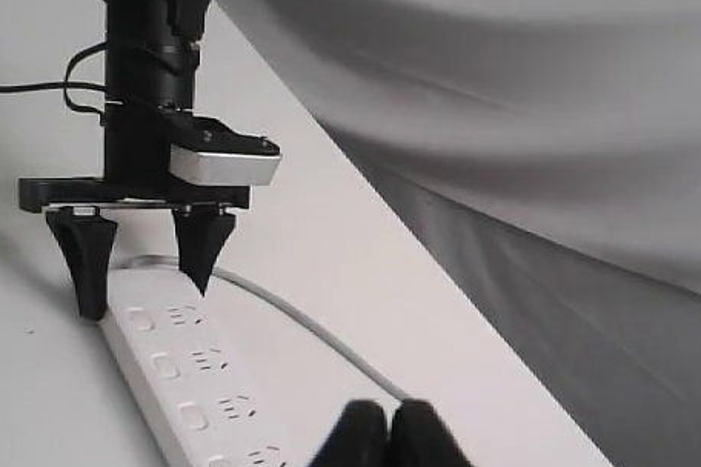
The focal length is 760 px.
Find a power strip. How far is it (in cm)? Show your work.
Pixel: (203, 409)
Opposite edges: (146, 420), (245, 371)
Size in the image = √((245 − 146)² + (420 − 371)²) = 110 px
Real size ≈ 7.3 cm
Distance = focal length × real size ÷ size in the image = 760 × 7.3 ÷ 110 = 50.4 cm
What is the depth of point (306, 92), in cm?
152.3
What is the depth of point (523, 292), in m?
1.288
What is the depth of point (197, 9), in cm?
49.2
